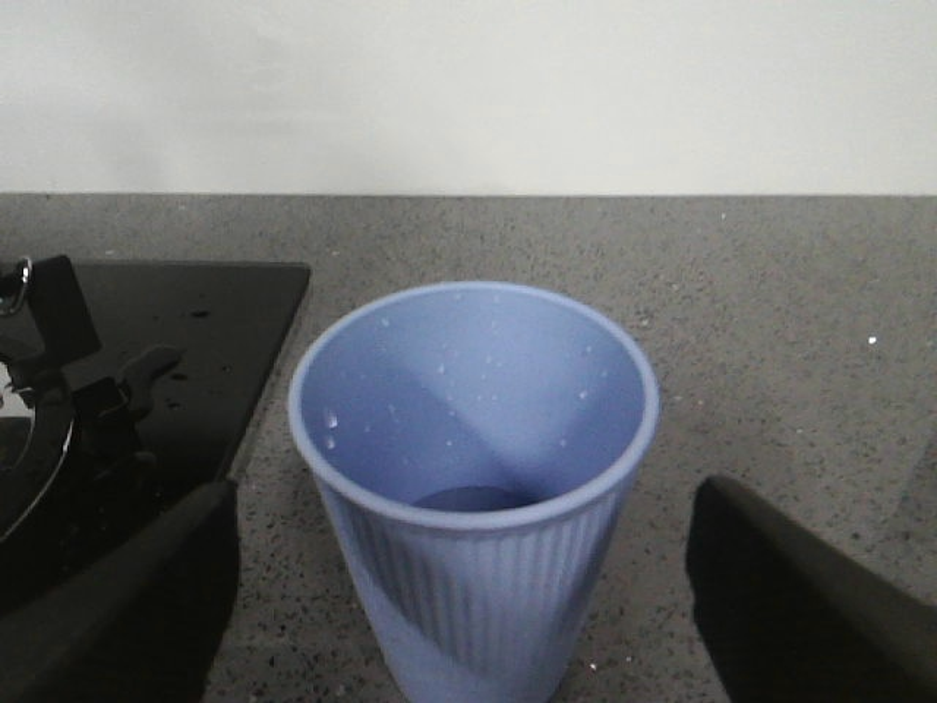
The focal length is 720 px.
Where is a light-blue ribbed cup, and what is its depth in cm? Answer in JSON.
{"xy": [475, 441], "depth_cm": 22.8}
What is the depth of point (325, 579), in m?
0.253
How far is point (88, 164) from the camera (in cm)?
47.1
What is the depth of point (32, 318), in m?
0.311
